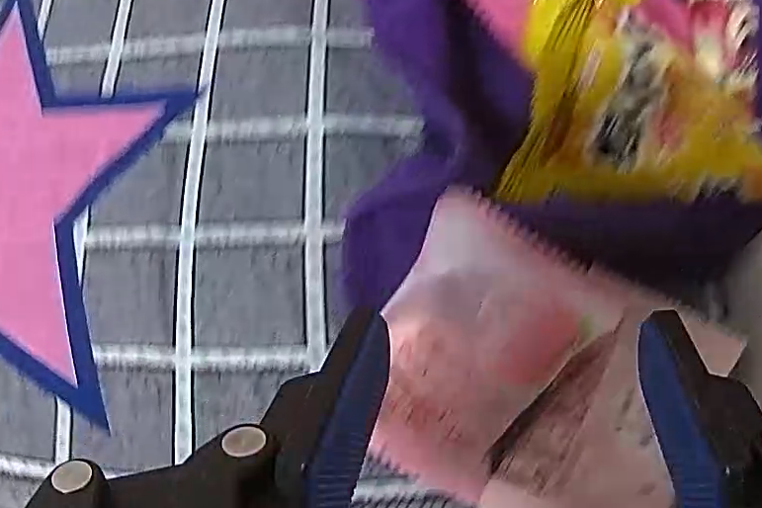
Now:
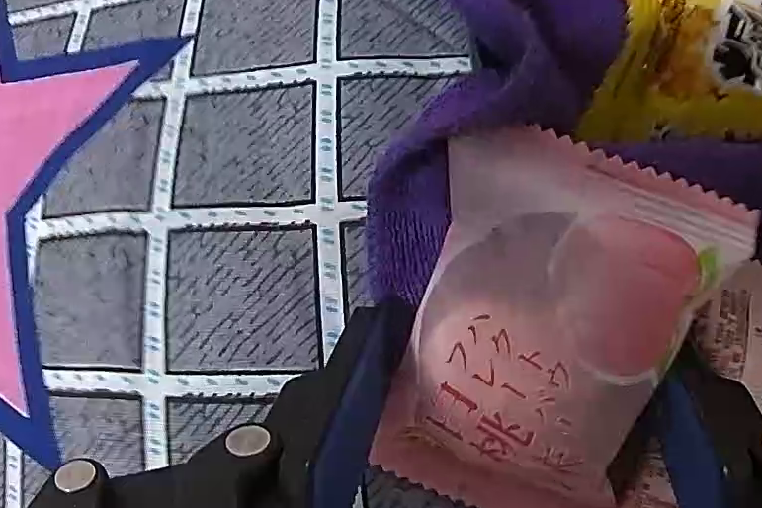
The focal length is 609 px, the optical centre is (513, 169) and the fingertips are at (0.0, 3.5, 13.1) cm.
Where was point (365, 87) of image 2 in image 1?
[344, 138]
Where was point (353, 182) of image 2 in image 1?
[333, 209]
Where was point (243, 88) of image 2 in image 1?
[251, 132]
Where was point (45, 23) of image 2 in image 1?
[80, 62]
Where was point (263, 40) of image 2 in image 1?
[266, 94]
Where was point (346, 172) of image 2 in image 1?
[328, 202]
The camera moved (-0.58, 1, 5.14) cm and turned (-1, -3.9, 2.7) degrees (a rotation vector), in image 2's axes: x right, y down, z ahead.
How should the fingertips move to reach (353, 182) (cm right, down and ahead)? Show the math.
In image 1: (333, 209)
Lens distortion: small
Without the rotation = (333, 209) rotated by (1, 3.9, -2.7) degrees = (379, 205)
Shift in x = 379 - 353 = 26 px
Pixels from centre = 379 - 513 = -134 px
Depth = (focal length * move right - pixels from centre * move ahead) / shift = (609 * (-0.58) - (-134) * 5.14) / 26 = (-353.22 - (-688.76)) / 26 = 335.54 / 26 = 12.9 cm
Right of the camera = (x - centre x) * depth / focal length = (353 - 513) * 12.9 / 609 = -3.4 cm
Down from the camera = (y - centre y) * depth / focal length = (182 - 169) * 12.9 / 609 = 0.3 cm
From the fingertips = (right, down, depth) - fingertips = (-3.4, 0.3, 12.9) - (0.0, 3.5, 13.1) = (-3.4, -3.2, -0.2) cm
Between the fingers? no
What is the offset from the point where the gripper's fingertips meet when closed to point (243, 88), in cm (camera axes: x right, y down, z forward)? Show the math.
In image 1: (251, 132)
Lens distortion: large, but it mostly cancels out here
Without the rotation = (251, 132) rotated by (1, 3.9, -2.7) degrees = (297, 134)
Shift in x = 297 - 243 = 54 px
Pixels from centre = 297 - 513 = -216 px
Depth = (focal length * move right - pixels from centre * move ahead) / shift = (609 * (-0.58) - (-216) * 5.14) / 54 = (-353.22 - (-1110.24)) / 54 = 757.02 / 54 = 14.0 cm
Right of the camera: about -6.7 cm
Down from the camera: about -2.0 cm
From the fingertips = (right, down, depth) - fingertips = (-6.7, -2.0, 14.0) - (0.0, 3.5, 13.1) = (-6.7, -5.5, 0.9) cm
Between the fingers? no
